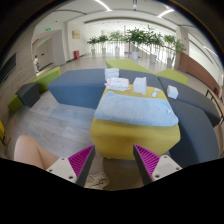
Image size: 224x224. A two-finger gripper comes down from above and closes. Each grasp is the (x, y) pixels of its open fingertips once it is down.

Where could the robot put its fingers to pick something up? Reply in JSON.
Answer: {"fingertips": [[151, 91], [158, 94]]}

